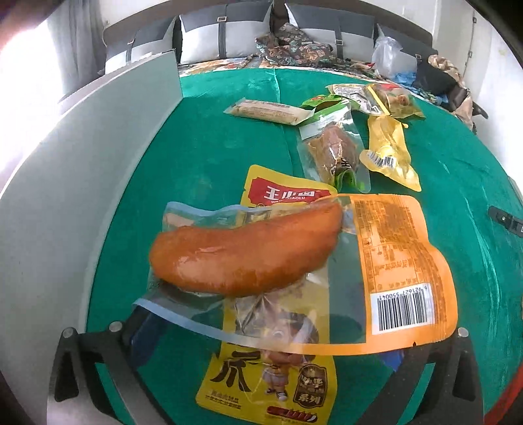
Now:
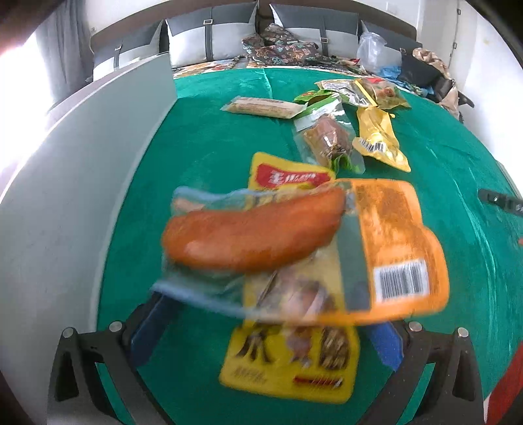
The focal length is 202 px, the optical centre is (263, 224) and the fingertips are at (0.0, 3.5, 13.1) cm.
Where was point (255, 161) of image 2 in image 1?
[250, 174]
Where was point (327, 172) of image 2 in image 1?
[328, 190]
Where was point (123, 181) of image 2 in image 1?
[119, 183]
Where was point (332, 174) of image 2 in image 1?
[334, 191]
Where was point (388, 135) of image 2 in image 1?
[400, 148]
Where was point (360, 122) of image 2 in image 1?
[370, 132]
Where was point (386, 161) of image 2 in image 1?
[395, 178]
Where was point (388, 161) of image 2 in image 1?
[398, 179]
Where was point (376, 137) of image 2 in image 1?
[386, 150]
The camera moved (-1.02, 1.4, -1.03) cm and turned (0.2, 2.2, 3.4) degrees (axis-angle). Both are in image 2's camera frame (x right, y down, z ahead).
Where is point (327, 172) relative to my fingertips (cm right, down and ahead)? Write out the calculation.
Same point in image 1: (328, 190)
Lens distortion: small
Without the rotation = (328, 190) rotated by (-0.2, -2.2, -3.4) degrees = (317, 188)
Disparity in y = 188 − 172 = 16 px
Pixels from centre = 188 − 224 = -36 px
Depth = (focal length × move down − pixels from centre × move ahead) / disparity = (202 × 1.4 − (-36) × (-1.03)) / 16 = (282.8 − 37.08) / 16 = 245.72 / 16 = 15.4 cm
Right of the camera ≈ 5.2 cm
Down from the camera ≈ -4.2 cm
From the fingertips = (right, down, depth) − fingertips = (5.2, -4.2, 15.4) − (0.0, 3.5, 13.1) = (5.2, -7.7, 2.3) cm
Between the fingers? no
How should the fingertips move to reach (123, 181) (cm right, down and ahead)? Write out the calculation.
Same point in image 1: (119, 183)
Lens distortion: too large to triangulate
Depth by eye ≈ 15.6 cm
Right of the camera ≈ -13.4 cm
Down from the camera ≈ -4.1 cm
From the fingertips = (right, down, depth) − fingertips = (-13.4, -4.1, 15.6) − (0.0, 3.5, 13.1) = (-13.4, -7.6, 2.5) cm
Between the fingers? no
